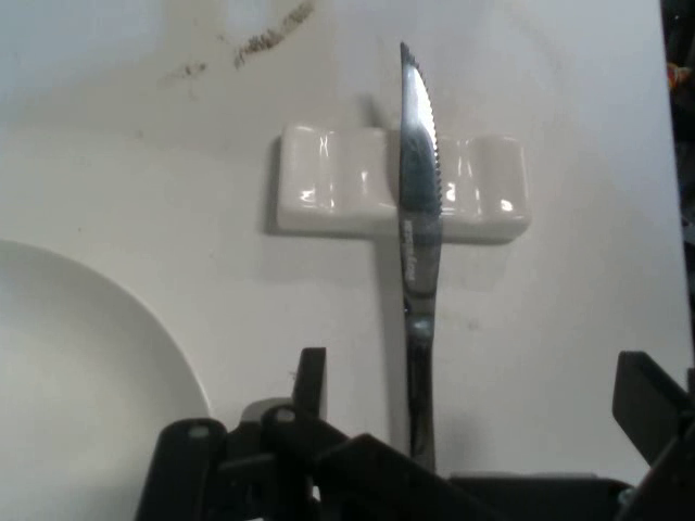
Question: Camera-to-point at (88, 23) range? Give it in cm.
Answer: The point at (88, 23) lies at roughly 28.5 cm from the camera.

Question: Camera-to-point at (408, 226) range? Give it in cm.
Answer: The point at (408, 226) lies at roughly 26.2 cm from the camera.

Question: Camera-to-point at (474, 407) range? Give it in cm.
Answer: The point at (474, 407) lies at roughly 27.0 cm from the camera.

